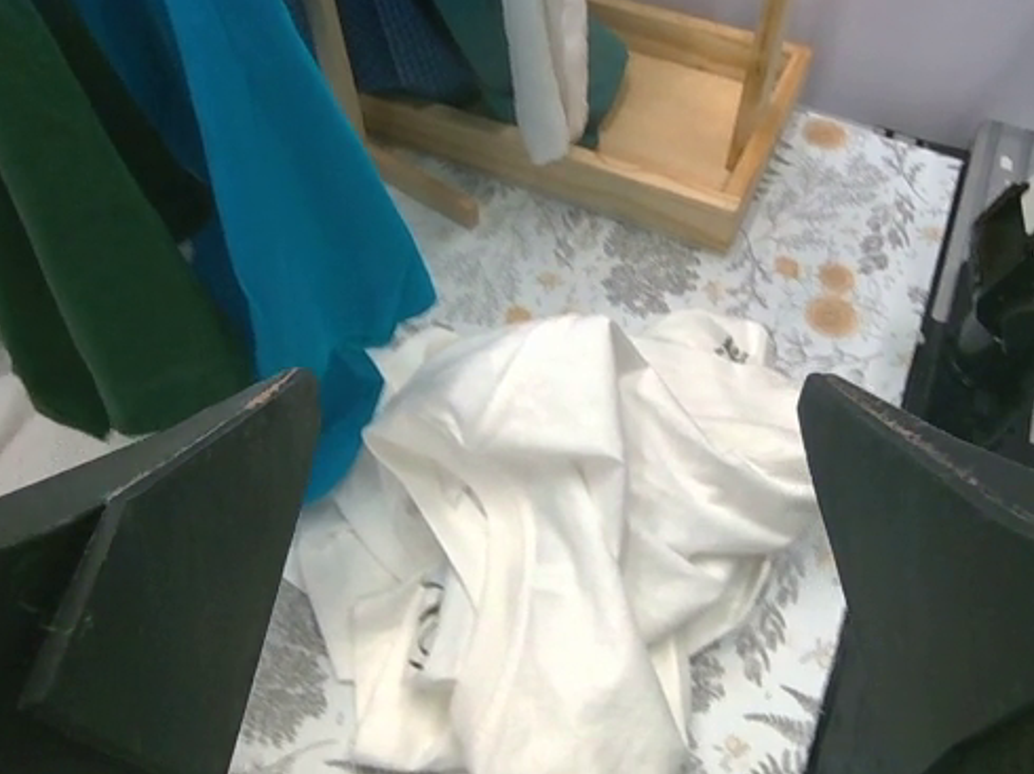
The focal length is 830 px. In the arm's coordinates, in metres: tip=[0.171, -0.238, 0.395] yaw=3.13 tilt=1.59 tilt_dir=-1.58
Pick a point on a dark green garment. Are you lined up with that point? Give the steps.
Dark green garment: at (68, 199)
Going straight down, the gripper lands: below the picture
Offset right in the picture ≈ -0.161 m
Offset up in the picture ≈ 0.115 m
Picture right, in the arm's axes = (cos(yaw), sin(yaw)) = (cos(3.13), sin(3.13)) = (-1.000, 0.012)
Picture up, in the arm's axes = (-sin(yaw), cos(yaw)) = (-0.012, -1.000)
Move = offset right × picture right + offset up × picture up = -0.161 × (-1.000, 0.012) + 0.115 × (-0.012, -1.000) = (0.160, -0.117) m
New position = tip + move = (0.171, -0.238) + (0.160, -0.117) = (0.331, -0.355) m
Length of the move = √(0.160² + (-0.117)²) = 0.198 m
Lined up (within 0.02 m)? 0.198 ≥ 0.02, so no
